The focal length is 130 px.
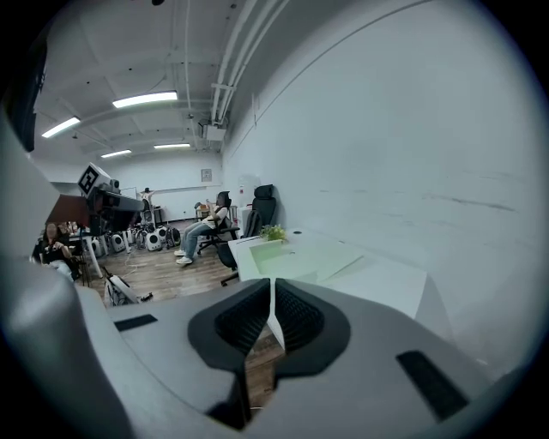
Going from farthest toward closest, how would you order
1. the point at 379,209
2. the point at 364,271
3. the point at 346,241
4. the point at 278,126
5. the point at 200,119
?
1. the point at 200,119
2. the point at 278,126
3. the point at 346,241
4. the point at 379,209
5. the point at 364,271

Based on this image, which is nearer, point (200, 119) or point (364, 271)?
point (364, 271)

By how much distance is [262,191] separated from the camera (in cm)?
150.8

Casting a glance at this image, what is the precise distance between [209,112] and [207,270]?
3.73 meters

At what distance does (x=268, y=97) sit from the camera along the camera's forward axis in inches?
50.94

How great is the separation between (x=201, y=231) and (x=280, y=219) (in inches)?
64.06

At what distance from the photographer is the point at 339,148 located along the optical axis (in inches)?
26.82

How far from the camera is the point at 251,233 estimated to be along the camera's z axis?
4.620 ft

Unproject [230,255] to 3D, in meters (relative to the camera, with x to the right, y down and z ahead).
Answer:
(-0.456, 0.410, 1.254)

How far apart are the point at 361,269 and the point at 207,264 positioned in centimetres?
207.1

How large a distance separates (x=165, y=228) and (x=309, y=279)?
11.643 feet

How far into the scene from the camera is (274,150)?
4.478ft

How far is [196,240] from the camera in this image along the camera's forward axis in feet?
6.89

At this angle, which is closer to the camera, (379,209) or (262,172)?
(379,209)

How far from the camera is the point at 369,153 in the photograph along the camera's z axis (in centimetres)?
53.2

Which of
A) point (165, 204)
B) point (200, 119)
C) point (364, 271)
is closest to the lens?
point (364, 271)

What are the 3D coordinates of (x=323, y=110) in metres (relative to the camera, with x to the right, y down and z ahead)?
(0.330, -0.716, 0.706)

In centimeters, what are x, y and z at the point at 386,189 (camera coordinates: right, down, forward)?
(51.9, -12.1, 49.1)

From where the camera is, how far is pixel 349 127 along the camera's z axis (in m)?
0.59

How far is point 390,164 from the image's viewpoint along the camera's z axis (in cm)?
45.1

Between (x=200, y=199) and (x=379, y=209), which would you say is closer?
(x=379, y=209)

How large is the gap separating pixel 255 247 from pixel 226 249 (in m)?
0.93

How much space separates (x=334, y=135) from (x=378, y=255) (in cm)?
73.5
